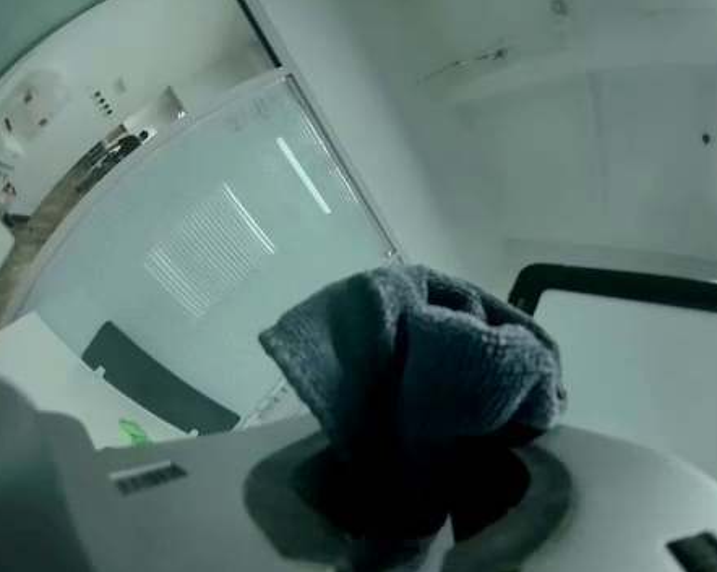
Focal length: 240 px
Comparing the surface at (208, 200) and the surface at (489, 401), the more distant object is the surface at (208, 200).
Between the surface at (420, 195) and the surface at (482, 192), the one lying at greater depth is the surface at (482, 192).
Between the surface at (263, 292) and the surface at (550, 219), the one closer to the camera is the surface at (263, 292).
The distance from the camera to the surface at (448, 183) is 183 cm.
